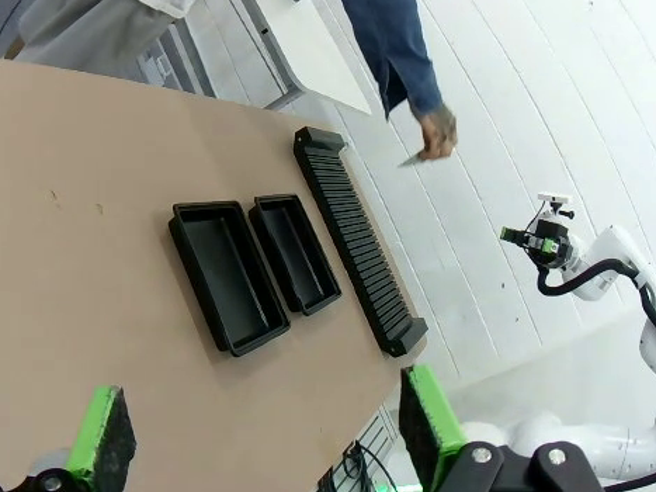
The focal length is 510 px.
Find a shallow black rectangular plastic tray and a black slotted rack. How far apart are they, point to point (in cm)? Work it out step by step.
Shallow black rectangular plastic tray: at (238, 295), depth ≈ 64.6 cm
Black slotted rack: at (396, 329), depth ≈ 95.8 cm
Difference in the image plane ≈ 30.1 cm
Depth difference = 95.8 - 64.6 = 31.2 cm
Total distance = sqrt(difference in the image plane^2 + depth difference^2) = sqrt(30.1^2 + 31.2^2) = 43.4 cm
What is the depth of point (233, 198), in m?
0.738
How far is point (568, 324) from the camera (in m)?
1.755
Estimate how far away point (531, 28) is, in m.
1.708
